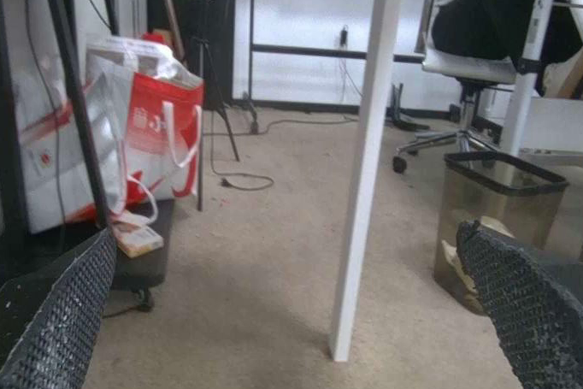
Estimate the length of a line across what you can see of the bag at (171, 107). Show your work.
Physical size ≈ 23.3 cm
Endpoints: (120, 124), (202, 98)
Size in pixels = √((202 − 120)² + (124 − 98)²) = 86 px
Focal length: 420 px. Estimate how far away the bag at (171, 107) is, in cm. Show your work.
Distance from the camera = focal length × physical size / size in pixels = 420 × 23.3 / 86 = 113.8 cm
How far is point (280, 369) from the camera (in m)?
0.869
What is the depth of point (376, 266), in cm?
125.1
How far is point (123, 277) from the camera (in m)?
0.938
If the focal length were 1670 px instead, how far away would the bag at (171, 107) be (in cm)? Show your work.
Distance from the camera = focal length × physical size / size in pixels = 1670 × 23.3 / 86 = 452.5 cm
